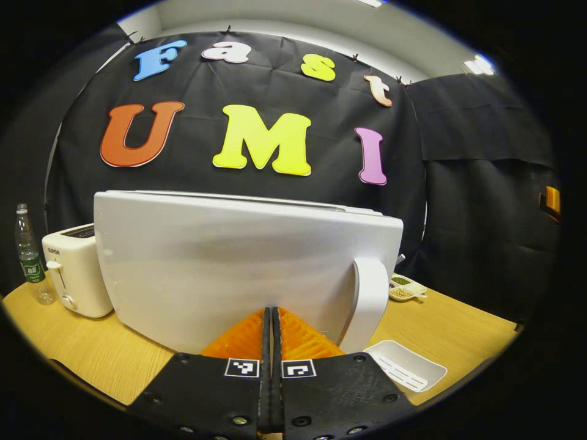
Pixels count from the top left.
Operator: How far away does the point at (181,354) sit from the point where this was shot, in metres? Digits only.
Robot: 0.06
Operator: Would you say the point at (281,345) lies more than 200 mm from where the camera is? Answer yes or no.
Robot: no
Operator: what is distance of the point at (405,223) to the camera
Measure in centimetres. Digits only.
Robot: 81
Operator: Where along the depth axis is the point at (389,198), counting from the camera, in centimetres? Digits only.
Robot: 78
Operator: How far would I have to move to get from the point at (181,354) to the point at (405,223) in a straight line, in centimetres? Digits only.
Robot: 95
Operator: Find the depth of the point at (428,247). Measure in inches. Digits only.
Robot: 32
